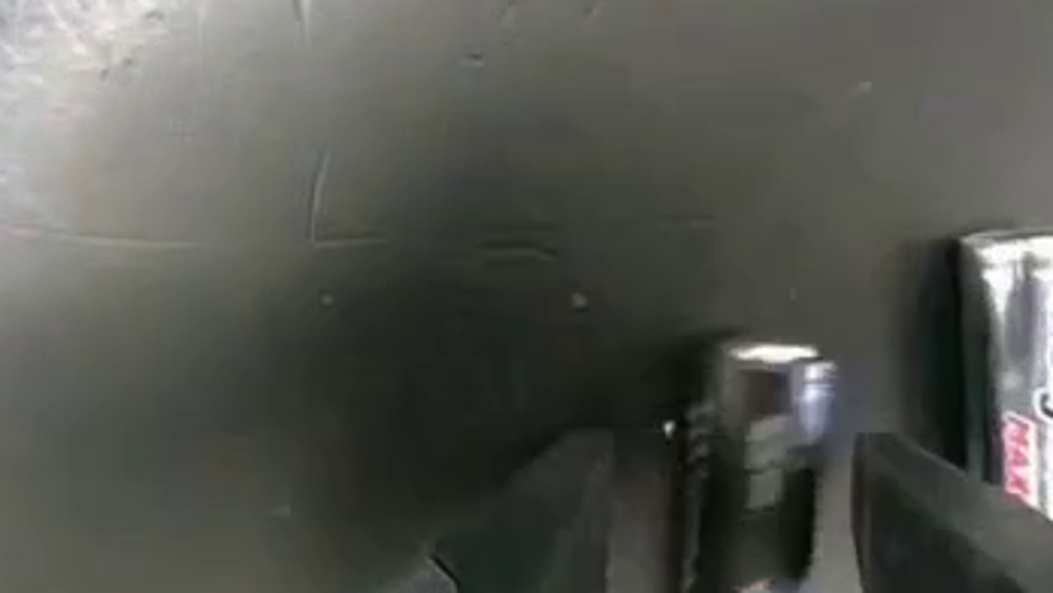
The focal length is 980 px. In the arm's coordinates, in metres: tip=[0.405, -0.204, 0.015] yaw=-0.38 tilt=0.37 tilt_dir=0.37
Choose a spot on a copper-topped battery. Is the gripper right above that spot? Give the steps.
Copper-topped battery: pixel (761, 416)
Going straight down, the gripper lands at: (728, 480)
Gap right in the image ≈ 0.001 m
Gap up in the image ≈ 0.009 m
Image right, in the arm's axes = (cos(yaw), sin(yaw)) = (cos(-0.38), sin(-0.38)) = (0.929, -0.371)
Image up, in the arm's axes = (-sin(yaw), cos(yaw)) = (0.371, 0.929)
Move = gap right × image right + gap up × image up = 0.001 × (0.929, -0.371) + 0.009 × (0.371, 0.929) = (0.004, 0.008) m
New position = tip + move = (0.405, -0.204) + (0.004, 0.008) = (0.409, -0.196) m
Distance to move = √(0.004² + 0.008²) = 0.009 m
Lined up (within 0.02 m)? 0.009 < 0.02, so yes
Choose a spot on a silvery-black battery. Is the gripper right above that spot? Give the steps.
Silvery-black battery: pixel (1030, 270)
Going straight down, the gripper lands at: (728, 480)
Gap right in the image ≈ 0.033 m
Gap up in the image ≈ 0.023 m
Image right, in the arm's axes = (cos(yaw), sin(yaw)) = (cos(-0.38), sin(-0.38)) = (0.929, -0.371)
Image up, in the arm's axes = (-sin(yaw), cos(yaw)) = (0.371, 0.929)
Move = gap right × image right + gap up × image up = 0.033 × (0.929, -0.371) + 0.023 × (0.371, 0.929) = (0.039, 0.009) m
New position = tip + move = (0.405, -0.204) + (0.039, 0.009) = (0.444, -0.195) m
Distance to move = √(0.039² + 0.009²) = 0.040 m
Lined up (within 0.02 m)? 0.040 ≥ 0.02, so no
